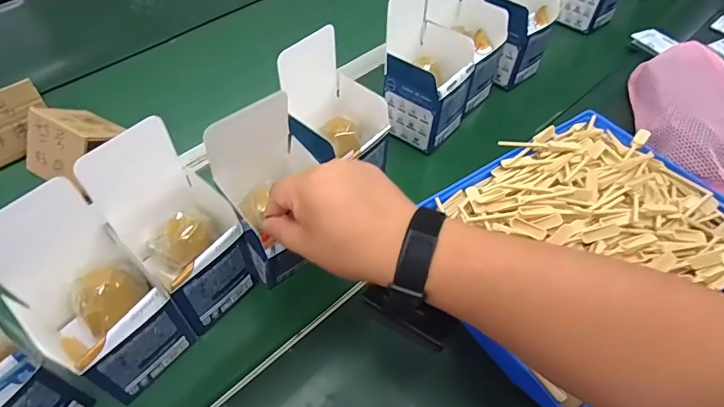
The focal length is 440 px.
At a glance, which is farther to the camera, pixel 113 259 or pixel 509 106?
pixel 509 106

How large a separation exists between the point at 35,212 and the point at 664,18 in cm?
108.0

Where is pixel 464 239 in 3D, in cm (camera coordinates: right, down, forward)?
(6.8, 2.4, 30.4)

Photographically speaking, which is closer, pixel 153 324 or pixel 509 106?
pixel 153 324

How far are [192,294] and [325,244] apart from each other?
5.79 inches

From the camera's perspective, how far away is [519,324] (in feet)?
0.96

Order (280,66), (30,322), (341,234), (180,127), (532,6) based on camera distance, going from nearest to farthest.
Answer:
(341,234)
(30,322)
(280,66)
(532,6)
(180,127)

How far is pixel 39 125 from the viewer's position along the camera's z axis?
0.51 metres

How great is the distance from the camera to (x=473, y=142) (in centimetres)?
69.5

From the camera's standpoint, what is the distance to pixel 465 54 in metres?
0.55

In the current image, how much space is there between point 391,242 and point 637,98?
52.4 cm

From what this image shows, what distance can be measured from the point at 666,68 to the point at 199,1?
2.553ft

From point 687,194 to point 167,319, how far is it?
21.61 inches

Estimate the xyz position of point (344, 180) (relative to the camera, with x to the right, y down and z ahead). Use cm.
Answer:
(-1.3, -1.7, 31.7)

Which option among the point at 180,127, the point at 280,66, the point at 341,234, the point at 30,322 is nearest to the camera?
the point at 341,234

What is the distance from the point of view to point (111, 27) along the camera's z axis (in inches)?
29.82

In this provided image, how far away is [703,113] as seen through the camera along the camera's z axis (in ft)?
1.84

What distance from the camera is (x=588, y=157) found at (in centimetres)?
51.6

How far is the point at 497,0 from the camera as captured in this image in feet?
1.97

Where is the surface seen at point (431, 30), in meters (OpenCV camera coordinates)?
(0.086, -0.221, 0.565)

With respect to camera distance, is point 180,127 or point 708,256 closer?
point 708,256

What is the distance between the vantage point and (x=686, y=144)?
1.724 ft

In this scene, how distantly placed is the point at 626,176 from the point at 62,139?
646mm
